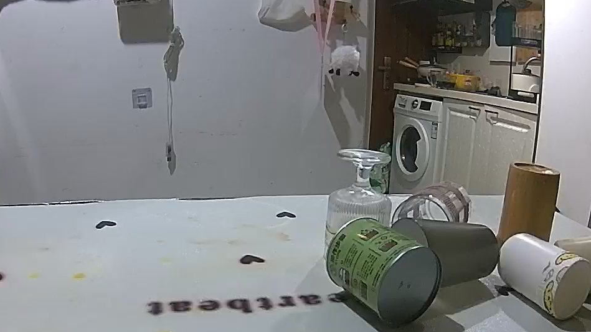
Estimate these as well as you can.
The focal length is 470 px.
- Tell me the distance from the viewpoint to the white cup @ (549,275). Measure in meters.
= 0.355
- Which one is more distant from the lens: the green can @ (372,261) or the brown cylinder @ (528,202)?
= brown cylinder
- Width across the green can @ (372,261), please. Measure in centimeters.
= 6.4
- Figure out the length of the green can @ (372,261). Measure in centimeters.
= 10.2
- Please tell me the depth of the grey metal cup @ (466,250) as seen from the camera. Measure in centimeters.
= 40.7
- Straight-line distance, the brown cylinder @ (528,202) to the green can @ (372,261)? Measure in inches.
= 9.8
